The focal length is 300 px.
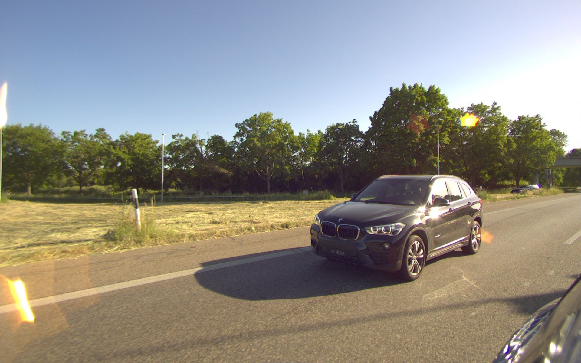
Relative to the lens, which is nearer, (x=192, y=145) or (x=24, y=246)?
(x=24, y=246)

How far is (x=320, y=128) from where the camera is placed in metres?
59.0

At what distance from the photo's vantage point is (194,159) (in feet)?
162

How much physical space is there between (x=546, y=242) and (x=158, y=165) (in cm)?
5005

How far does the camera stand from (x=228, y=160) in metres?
51.3

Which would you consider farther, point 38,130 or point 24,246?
point 38,130

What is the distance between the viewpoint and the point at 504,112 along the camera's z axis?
158 ft

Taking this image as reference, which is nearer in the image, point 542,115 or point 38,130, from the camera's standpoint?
point 542,115

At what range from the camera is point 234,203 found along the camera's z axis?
106ft

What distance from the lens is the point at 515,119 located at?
2193 inches

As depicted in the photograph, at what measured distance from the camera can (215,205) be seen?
29.3 meters

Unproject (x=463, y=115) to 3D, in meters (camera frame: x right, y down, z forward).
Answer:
(31.62, -10.71, 53.75)

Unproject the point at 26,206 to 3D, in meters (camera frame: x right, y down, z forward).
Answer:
(-23.92, 2.54, 27.61)

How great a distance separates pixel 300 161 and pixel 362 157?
36.3 feet

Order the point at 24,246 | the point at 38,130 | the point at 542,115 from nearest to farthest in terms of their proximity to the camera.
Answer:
the point at 24,246 < the point at 542,115 < the point at 38,130

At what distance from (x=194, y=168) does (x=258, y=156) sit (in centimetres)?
1137

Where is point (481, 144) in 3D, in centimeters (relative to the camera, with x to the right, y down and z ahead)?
(3040, -507, 4675)

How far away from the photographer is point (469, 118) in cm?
5032

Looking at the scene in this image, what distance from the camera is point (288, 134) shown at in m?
50.2

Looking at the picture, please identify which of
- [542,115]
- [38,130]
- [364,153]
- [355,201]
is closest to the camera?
[355,201]

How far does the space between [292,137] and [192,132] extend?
1654 cm

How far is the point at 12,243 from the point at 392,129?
1705 inches

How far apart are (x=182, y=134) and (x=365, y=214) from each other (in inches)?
1835
